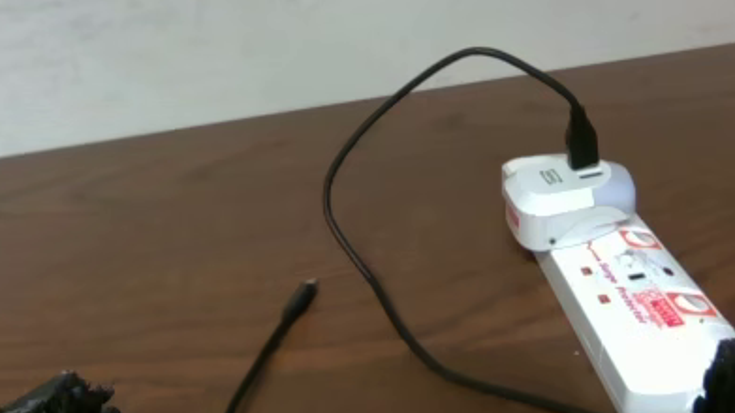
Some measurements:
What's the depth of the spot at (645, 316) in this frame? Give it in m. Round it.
0.28 metres
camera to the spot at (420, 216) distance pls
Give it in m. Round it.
0.43 metres
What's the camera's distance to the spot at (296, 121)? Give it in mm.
591 millimetres
